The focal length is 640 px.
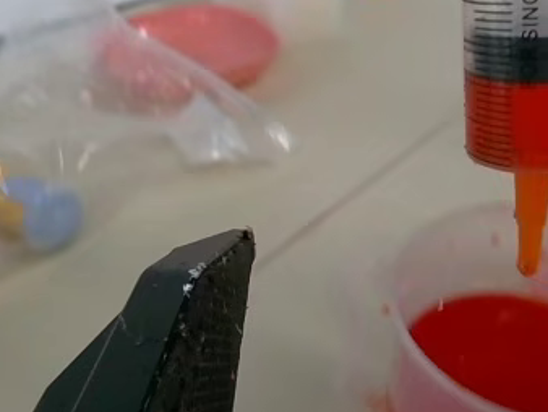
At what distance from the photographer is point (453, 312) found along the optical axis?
21.9 cm

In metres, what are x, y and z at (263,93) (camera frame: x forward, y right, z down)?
(0.510, -0.007, -0.089)

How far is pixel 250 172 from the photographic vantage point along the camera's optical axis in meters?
0.424

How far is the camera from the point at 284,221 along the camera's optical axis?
1.255 feet

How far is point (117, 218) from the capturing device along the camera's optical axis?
39.0 cm

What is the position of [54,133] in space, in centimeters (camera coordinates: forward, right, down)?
(42.5, -13.8, -4.6)

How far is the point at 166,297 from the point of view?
0.243ft

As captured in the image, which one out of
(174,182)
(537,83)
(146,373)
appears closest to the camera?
(146,373)

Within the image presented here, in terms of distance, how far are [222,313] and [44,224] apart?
0.301 m

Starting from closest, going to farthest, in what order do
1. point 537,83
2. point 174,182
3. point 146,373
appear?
1. point 146,373
2. point 537,83
3. point 174,182

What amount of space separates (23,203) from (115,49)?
0.505ft

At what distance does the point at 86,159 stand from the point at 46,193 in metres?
0.058

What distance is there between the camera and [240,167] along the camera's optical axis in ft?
1.403

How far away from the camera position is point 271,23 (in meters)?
0.561

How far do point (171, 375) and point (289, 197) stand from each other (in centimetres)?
33.6

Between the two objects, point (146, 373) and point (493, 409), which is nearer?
point (146, 373)

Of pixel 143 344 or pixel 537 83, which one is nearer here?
pixel 143 344

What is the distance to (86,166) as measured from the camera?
1.355 ft

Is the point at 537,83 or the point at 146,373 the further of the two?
the point at 537,83

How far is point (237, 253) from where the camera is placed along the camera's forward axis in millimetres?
95

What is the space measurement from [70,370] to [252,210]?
0.325 m

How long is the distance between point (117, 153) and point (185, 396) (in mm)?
371

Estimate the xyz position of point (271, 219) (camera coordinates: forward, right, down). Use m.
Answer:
(0.384, 0.000, 0.008)
